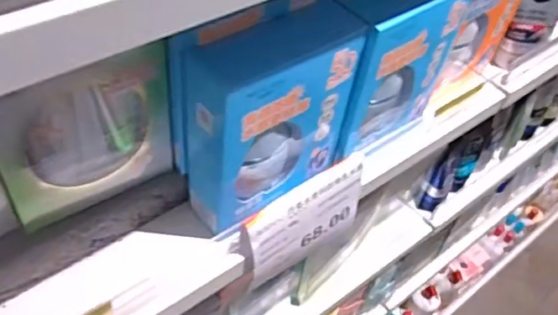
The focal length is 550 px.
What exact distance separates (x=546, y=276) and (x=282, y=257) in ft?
5.970

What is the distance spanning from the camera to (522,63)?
0.745m

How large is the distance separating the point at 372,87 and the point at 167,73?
19.5 cm

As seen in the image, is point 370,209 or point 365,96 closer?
point 365,96

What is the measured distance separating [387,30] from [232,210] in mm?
206

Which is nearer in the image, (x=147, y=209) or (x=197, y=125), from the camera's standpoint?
(x=197, y=125)

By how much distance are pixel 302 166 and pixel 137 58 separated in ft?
0.643

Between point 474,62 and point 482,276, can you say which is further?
point 482,276

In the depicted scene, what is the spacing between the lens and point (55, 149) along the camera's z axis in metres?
0.417

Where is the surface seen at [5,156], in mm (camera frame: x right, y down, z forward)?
(-197, -1, 389)

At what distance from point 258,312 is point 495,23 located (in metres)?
0.483

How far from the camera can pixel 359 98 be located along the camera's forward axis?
1.676 feet

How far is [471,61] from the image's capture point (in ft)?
2.230

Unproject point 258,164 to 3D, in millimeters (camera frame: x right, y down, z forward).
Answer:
(-18, 6, 493)

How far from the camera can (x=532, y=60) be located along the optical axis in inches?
30.14

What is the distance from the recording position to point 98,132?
1.413ft

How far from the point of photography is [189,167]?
49.2cm

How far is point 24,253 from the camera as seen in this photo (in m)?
0.441

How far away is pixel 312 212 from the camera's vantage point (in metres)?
0.532

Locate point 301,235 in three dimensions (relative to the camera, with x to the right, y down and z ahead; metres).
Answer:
(0.023, 0.078, 0.545)

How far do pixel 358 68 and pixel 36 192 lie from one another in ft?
0.935

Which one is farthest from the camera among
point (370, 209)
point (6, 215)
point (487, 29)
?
point (370, 209)

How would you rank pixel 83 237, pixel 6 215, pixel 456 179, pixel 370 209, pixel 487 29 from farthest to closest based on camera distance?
pixel 456 179, pixel 370 209, pixel 487 29, pixel 83 237, pixel 6 215
